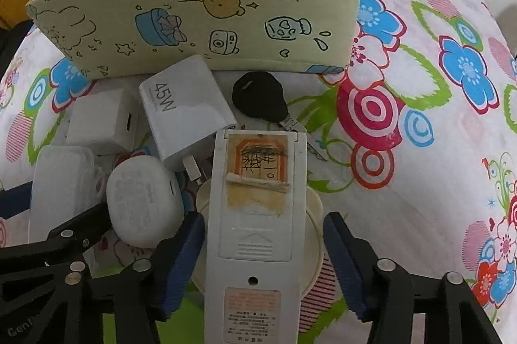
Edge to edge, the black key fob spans 3.5 cm.
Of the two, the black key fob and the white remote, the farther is the black key fob.
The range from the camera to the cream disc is 12.1 cm.
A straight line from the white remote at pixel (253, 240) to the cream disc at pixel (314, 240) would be 3.7 cm long.
